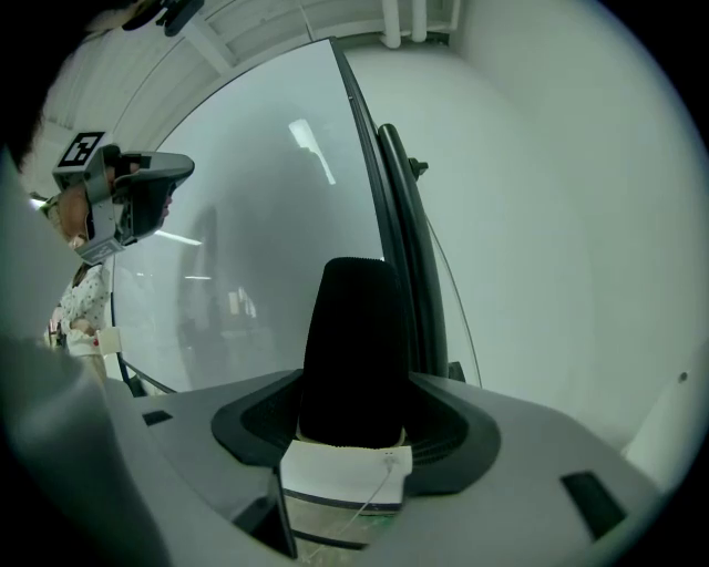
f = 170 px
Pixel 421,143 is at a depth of 17.9 inches.
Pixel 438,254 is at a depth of 16.5 inches.
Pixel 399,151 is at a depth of 5.2 inches.
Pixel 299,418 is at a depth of 3.6 inches.
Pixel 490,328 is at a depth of 15.8 inches.
